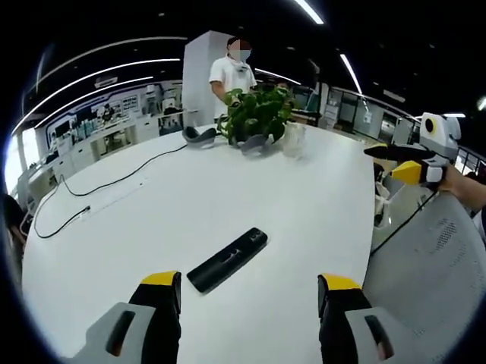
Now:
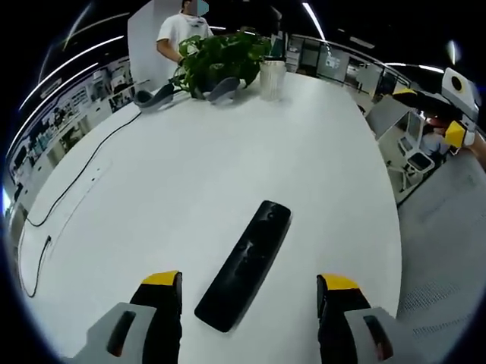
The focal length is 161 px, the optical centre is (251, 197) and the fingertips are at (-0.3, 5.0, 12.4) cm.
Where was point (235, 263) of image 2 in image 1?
[224, 257]
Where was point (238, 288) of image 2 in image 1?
[218, 271]
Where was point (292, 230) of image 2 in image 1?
[266, 250]
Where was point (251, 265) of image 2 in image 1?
[231, 261]
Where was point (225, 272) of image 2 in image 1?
[213, 261]
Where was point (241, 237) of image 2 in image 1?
[230, 244]
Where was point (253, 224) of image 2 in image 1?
[241, 239]
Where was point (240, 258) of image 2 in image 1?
[230, 256]
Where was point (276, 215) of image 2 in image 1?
[257, 237]
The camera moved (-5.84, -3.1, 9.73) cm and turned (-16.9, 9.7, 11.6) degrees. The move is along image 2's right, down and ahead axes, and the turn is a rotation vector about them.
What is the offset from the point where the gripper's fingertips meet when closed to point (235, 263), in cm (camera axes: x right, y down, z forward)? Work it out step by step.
Same point in image 1: (224, 257)
Lens distortion: small
Corrected for the turn = (224, 257) rotated by (16.9, -9.7, -11.6) degrees = (206, 215)
Parallax in y = 215 - 263 = -48 px
Pixels from centre = 215 - 197 = 18 px
Depth = (focal length × move down - pixels from centre × move ahead) / parallax = (161 × (-3.1) - 18 × 9.73) / (-48) = (-499.1 - 175.14) / (-48) = -674.24 / (-48) = 14.0 cm
Right of the camera ≈ -1.4 cm
Down from the camera ≈ 6.1 cm
Offset = (right, down, depth) - fingertips = (-1.4, 6.1, 14.0) - (-0.3, 5.0, 12.4) = (-1.1, 1.1, 1.6) cm
If I closed now, would that point be between the fingertips? no
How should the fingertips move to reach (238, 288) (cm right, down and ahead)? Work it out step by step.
Same point in image 1: (218, 271)
Lens distortion: large, but it mostly cancels out here
Corrected for the turn = (218, 271) rotated by (16.9, -9.7, -11.6) degrees = (203, 228)
Parallax in y = 228 - 288 = -60 px
Pixels from centre = 228 - 197 = 31 px
Depth = (focal length × move down - pixels from centre × move ahead) / parallax = (161 × (-3.1) - 31 × 9.73) / (-60) = (-499.1 - 301.63) / (-60) = -800.73 / (-60) = 13.3 cm
Right of the camera ≈ -1.2 cm
Down from the camera ≈ 8.5 cm
Offset = (right, down, depth) - fingertips = (-1.2, 8.5, 13.3) - (-0.3, 5.0, 12.4) = (-0.9, 3.5, 0.9) cm
If I closed now, would that point be between the fingertips? no
